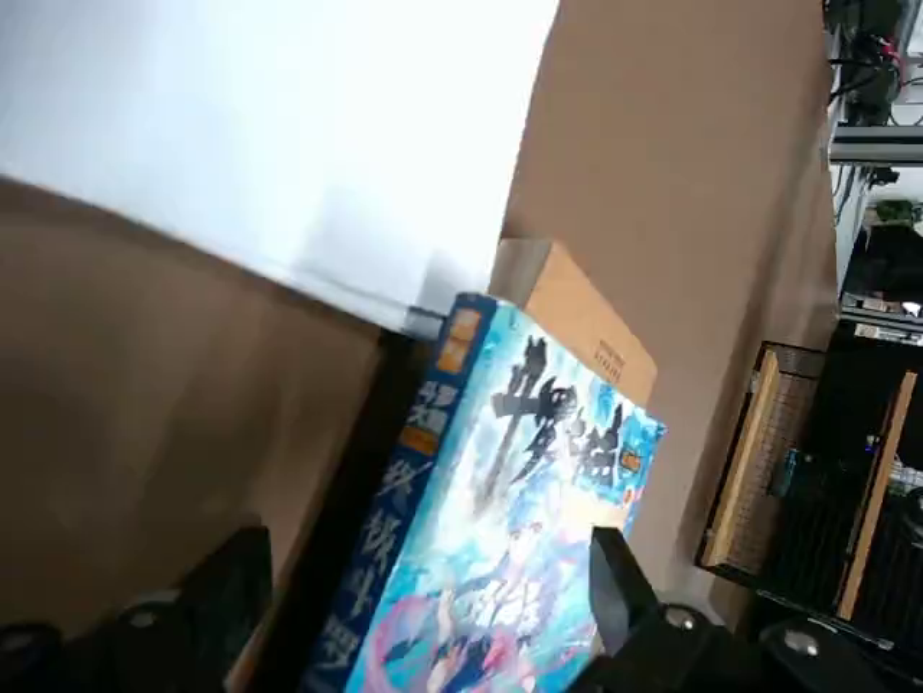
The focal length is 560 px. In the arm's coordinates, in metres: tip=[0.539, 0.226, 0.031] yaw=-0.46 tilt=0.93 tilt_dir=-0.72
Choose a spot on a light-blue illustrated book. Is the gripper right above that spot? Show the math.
Light-blue illustrated book: pixel (505, 563)
Spot straight below the gripper: (434, 536)
Offset right in the image ≈ 0.025 m
Offset up in the image ≈ -0.022 m
Image right, in the arm's axes = (cos(yaw), sin(yaw)) = (cos(-0.46), sin(-0.46)) = (0.896, -0.444)
Image up, in the arm's axes = (-sin(yaw), cos(yaw)) = (0.444, 0.896)
Move = offset right · image right + offset up · image up = 0.025 · (0.896, -0.444) + (-0.022) · (0.444, 0.896) = (0.013, -0.031) m
Target = tip + move = (0.539, 0.226) + (0.013, -0.031) = (0.552, 0.195) m
Length of the move = √(0.013² + (-0.031)²) = 0.034 m
Lined up (within 0.02 m)? 0.034 ≥ 0.02, so no
